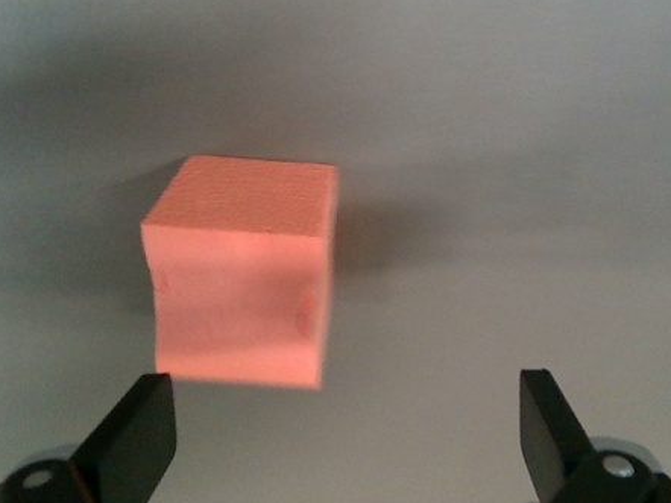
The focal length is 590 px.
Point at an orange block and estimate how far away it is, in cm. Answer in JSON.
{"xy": [239, 230], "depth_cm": 18.6}
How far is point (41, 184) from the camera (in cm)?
24.2
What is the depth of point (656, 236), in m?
0.250
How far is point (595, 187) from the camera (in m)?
0.241
